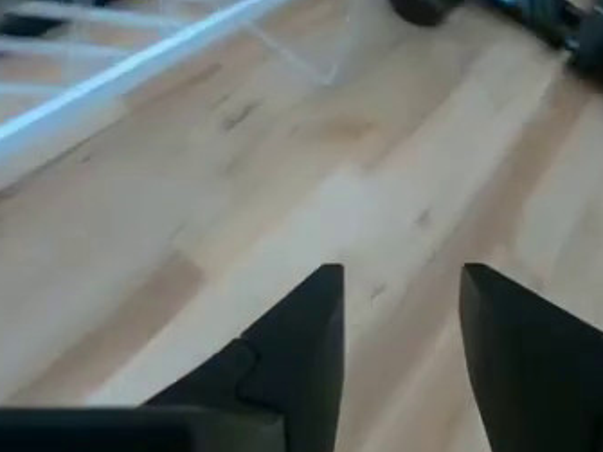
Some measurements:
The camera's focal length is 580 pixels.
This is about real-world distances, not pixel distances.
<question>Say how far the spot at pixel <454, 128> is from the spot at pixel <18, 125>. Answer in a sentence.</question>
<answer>A straight line from the spot at pixel <454, 128> to the spot at pixel <18, 125> would be 374 mm long.</answer>
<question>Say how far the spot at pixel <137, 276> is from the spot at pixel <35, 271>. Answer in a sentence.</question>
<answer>A straight line from the spot at pixel <137, 276> to the spot at pixel <35, 271> would be 58 mm long.</answer>
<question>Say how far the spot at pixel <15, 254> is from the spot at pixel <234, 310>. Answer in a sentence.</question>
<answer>A straight line from the spot at pixel <15, 254> to the spot at pixel <234, 310> would be 134 mm long.</answer>
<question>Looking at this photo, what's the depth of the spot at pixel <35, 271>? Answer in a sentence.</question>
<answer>The distance between the lens and the spot at pixel <35, 271> is 359 mm.</answer>
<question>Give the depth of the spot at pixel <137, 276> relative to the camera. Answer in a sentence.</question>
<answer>From the viewpoint of this photo, the spot at pixel <137, 276> is 369 mm away.</answer>
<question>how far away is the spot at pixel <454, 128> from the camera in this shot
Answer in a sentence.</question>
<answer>The depth of the spot at pixel <454, 128> is 511 mm.</answer>
